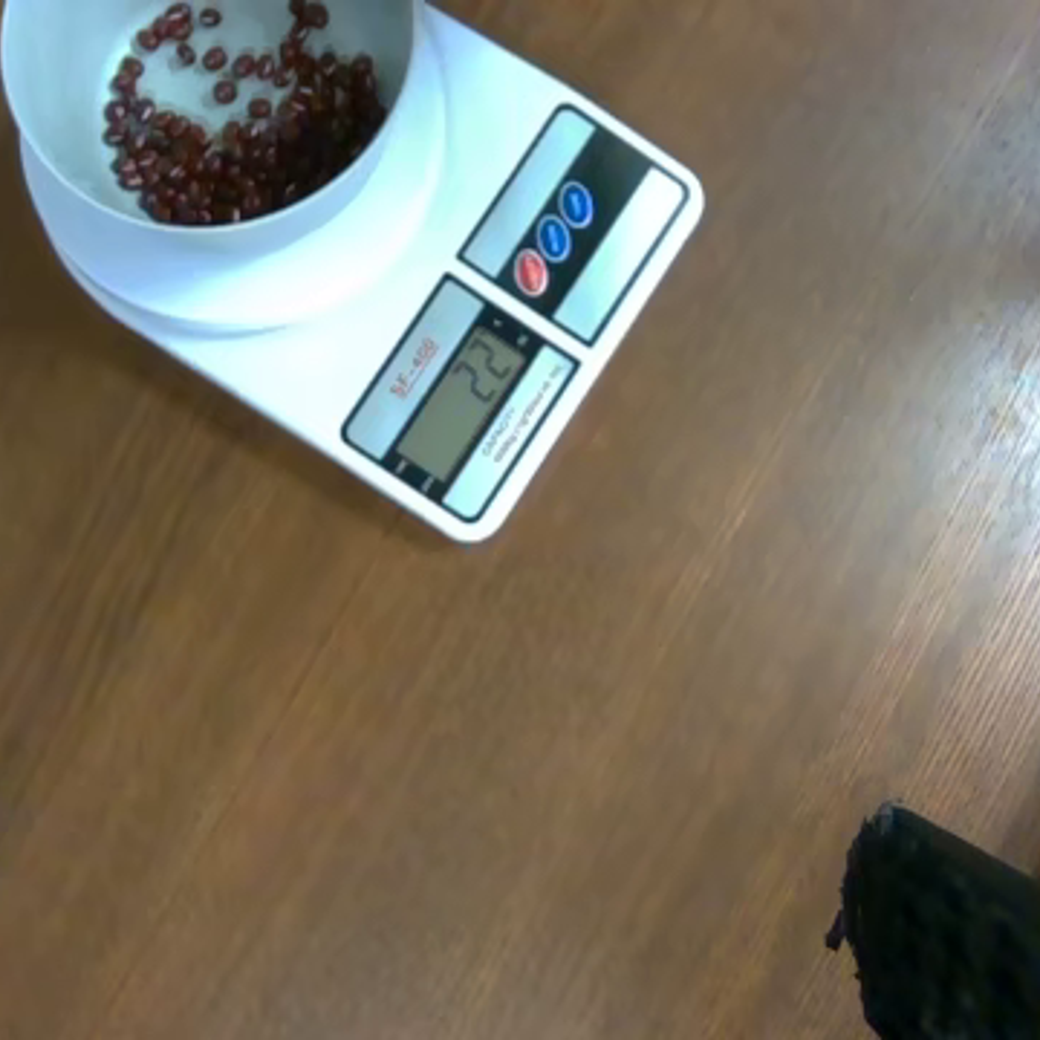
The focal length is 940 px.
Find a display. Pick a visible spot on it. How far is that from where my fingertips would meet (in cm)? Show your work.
Where the fingertips would meet: at (417, 854), depth ≈ 9.5 cm
Display: at (486, 365), depth ≈ 32.0 cm
Ahead = object depth - fingertip depth = 32.0 - 9.5 = 22.5 cm
Right of the fingertips ≈ 2.1 cm
Down from the fingertips ≈ -8.7 cm
Straight-line distance = √(ahead² + right² + down²) = √(22.5² + 2.1² + (-8.7)²) = 24.2 cm
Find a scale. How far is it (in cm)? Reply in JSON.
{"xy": [414, 333], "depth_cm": 31.9}
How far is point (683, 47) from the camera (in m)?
0.350
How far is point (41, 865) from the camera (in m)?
0.325
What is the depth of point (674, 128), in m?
0.346
